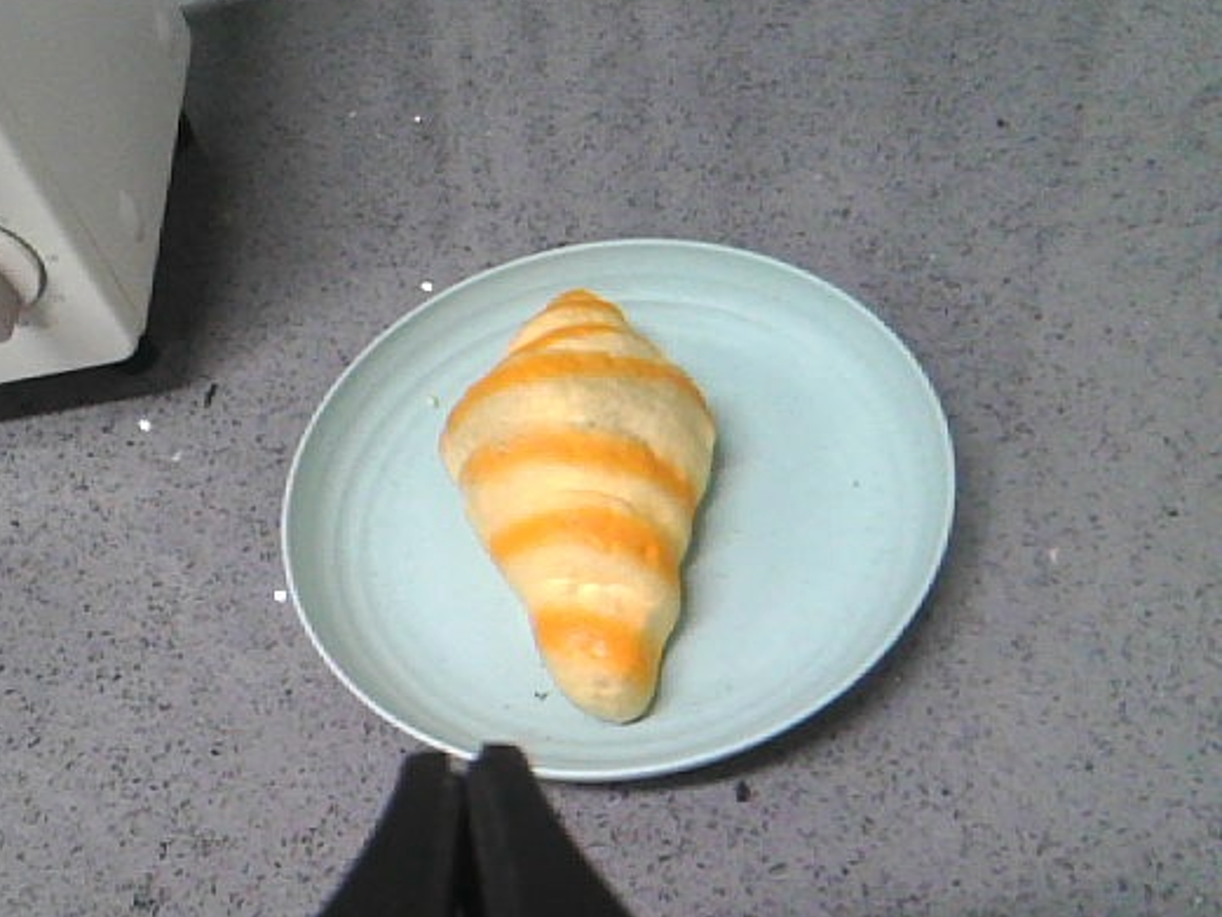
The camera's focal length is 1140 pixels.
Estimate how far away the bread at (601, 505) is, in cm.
35.4
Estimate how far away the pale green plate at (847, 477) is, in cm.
33.7
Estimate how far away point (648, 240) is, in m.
0.40
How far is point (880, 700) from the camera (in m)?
0.32
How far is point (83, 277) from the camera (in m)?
0.39
